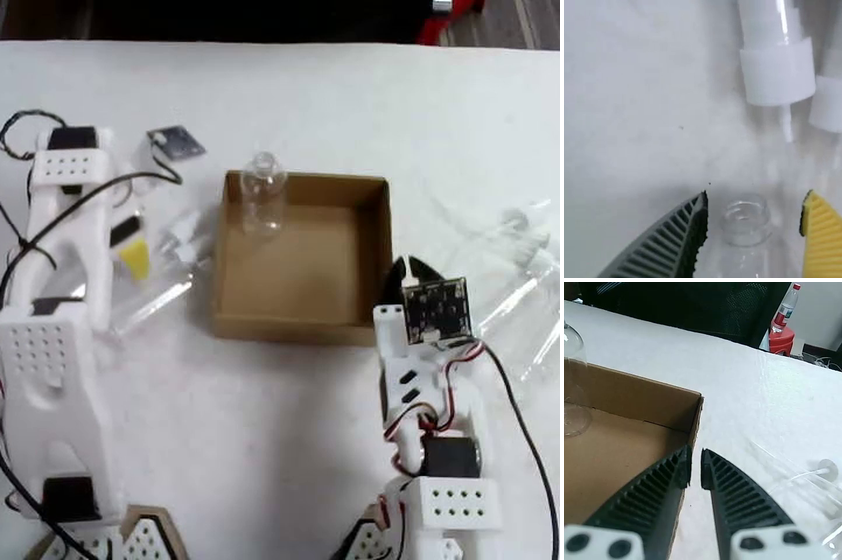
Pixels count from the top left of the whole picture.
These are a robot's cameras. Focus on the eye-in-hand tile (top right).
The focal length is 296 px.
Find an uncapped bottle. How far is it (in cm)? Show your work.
Pixel: (745, 229)
Opposite edges: (717, 253), (789, 253)
Size in the image = 789 − 717 = 72 px
Physical size ≈ 4.2 cm
Depth = focal length × physical size / size in the image = 296 × 4.2 / 72 = 17.3 cm
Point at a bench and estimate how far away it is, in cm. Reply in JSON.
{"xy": [601, 98], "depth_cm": 12.2}
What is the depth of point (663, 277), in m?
0.086
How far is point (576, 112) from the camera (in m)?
0.124
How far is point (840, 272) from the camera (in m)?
0.091
